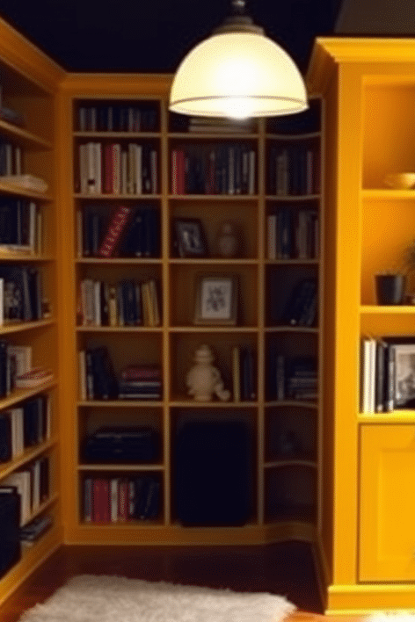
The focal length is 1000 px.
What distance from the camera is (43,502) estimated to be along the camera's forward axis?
4696 millimetres

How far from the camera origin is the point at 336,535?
3848 mm

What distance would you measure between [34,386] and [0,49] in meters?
1.43

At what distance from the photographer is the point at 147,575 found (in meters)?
4.35

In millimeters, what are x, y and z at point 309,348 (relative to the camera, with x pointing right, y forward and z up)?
(527, 5123, -193)

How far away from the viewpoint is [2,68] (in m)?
4.33

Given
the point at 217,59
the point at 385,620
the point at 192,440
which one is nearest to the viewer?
the point at 217,59

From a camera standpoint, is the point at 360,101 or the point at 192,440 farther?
the point at 192,440

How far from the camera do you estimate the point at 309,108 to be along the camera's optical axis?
16.4ft

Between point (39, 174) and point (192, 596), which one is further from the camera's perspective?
point (39, 174)

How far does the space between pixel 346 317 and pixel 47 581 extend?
174 cm

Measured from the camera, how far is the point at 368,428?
12.6 ft

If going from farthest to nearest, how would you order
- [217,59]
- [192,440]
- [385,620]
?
1. [192,440]
2. [385,620]
3. [217,59]

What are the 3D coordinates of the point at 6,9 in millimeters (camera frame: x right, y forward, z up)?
(-848, 4458, 1276)

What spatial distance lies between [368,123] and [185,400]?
5.46ft

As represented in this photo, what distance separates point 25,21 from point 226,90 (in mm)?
2105

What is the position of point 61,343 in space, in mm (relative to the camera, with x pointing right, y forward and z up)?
(-703, 4893, -164)

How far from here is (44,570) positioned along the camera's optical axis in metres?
4.46

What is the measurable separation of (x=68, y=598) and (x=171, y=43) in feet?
8.50

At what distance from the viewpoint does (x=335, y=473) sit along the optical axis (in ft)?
12.6

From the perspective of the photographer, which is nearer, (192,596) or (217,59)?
(217,59)

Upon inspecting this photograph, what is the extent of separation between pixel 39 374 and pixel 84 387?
1.12ft

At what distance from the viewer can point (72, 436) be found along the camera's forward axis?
494 cm
